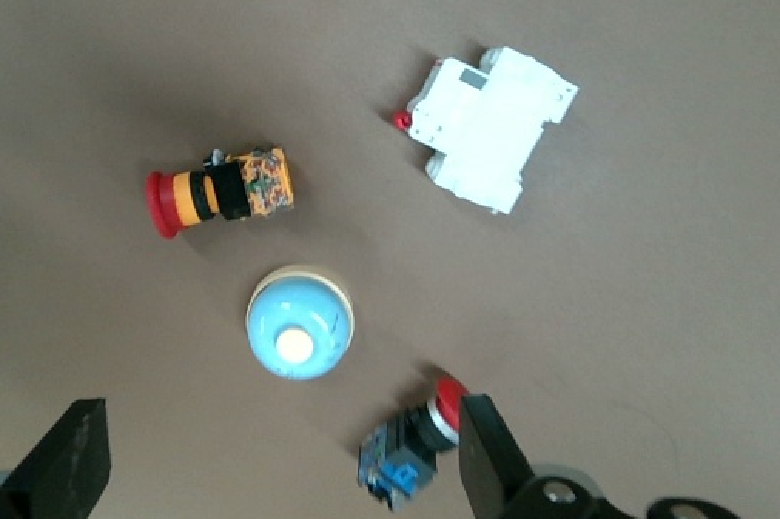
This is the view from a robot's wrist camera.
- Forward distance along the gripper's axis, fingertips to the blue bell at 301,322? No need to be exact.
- To be level with the blue bell at 301,322, the gripper must still advance 16 centimeters.
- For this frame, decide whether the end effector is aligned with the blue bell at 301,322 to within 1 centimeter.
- No
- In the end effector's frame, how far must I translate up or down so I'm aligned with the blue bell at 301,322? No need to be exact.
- The gripper's vertical error to the blue bell at 301,322, expressed in its own frame, is 3 centimeters down.
